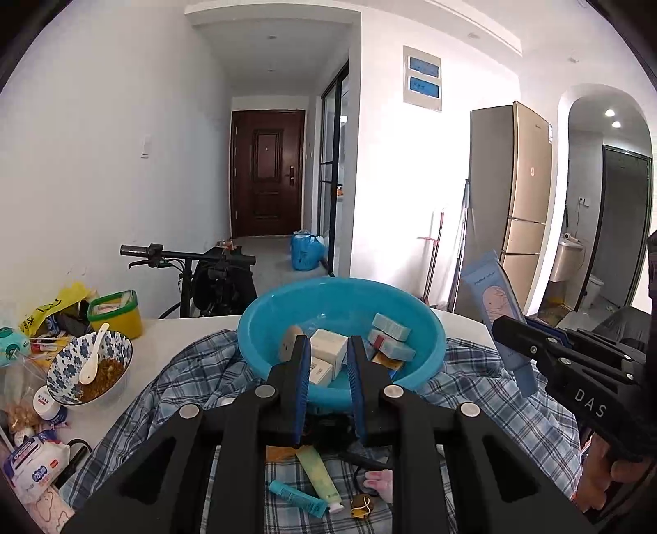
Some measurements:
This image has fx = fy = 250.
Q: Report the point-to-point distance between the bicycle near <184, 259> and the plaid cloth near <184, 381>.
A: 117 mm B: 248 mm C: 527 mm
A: C
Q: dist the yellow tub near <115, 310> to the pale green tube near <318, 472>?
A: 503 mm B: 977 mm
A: A
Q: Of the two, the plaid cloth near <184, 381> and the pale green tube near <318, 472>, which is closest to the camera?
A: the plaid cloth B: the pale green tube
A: B
